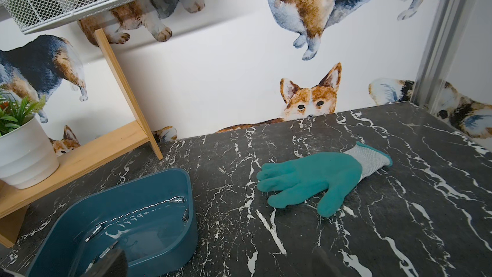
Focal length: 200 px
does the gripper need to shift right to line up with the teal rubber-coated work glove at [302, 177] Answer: Yep.
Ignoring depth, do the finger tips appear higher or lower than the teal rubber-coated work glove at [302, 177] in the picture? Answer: Lower.
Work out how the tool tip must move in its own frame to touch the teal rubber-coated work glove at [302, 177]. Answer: Right 14.4 cm; down 11.2 cm; forward 22.4 cm.
